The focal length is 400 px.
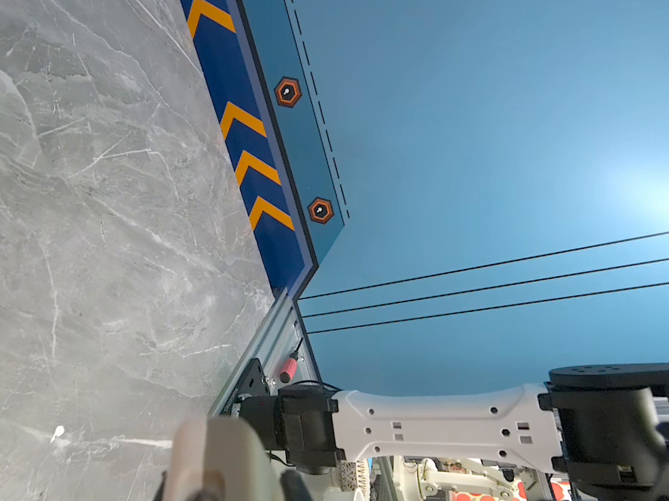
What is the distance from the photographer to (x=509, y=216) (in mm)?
712

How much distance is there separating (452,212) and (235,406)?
0.449 meters

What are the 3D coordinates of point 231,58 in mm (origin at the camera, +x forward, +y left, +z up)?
(676, 180, 307)

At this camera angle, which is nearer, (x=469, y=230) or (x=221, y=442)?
(x=221, y=442)

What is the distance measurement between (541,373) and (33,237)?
79.7cm

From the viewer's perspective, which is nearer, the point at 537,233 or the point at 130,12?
the point at 130,12

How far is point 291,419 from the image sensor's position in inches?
18.07

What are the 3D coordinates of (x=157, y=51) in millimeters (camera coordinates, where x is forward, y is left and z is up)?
(497, 233, 246)

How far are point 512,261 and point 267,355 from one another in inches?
16.34

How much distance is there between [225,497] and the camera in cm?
6.0

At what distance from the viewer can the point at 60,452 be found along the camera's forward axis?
0.852ft

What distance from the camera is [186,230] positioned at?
48.7 centimetres

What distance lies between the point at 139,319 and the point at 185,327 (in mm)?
79

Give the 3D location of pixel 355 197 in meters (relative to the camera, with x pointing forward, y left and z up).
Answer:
(0.730, -0.027, 0.085)

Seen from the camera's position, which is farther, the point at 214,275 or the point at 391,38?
the point at 391,38

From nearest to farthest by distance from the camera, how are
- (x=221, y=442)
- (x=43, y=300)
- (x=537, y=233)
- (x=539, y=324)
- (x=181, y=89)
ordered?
(x=221, y=442) < (x=43, y=300) < (x=181, y=89) < (x=537, y=233) < (x=539, y=324)

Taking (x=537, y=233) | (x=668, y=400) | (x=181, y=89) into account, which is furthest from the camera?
(x=537, y=233)

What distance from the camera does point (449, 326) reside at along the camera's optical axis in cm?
78.6

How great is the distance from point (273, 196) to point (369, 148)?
18.1 cm

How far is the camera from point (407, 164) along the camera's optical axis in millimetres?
704

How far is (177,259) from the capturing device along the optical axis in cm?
45.6

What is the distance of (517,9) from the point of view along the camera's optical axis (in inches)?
24.60
